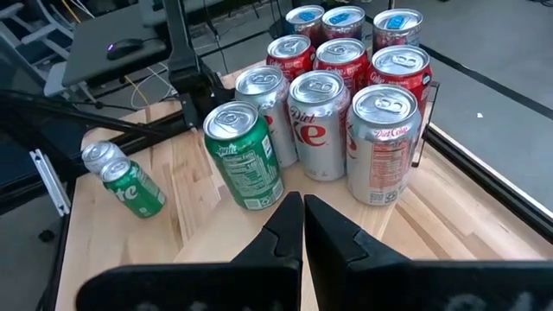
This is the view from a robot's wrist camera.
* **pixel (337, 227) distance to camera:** 0.07 meters
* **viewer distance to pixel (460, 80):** 1.91 meters
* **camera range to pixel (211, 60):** 2.76 meters
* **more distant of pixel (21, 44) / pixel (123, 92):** pixel (123, 92)
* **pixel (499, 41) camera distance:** 2.12 meters
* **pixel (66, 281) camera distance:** 0.49 meters
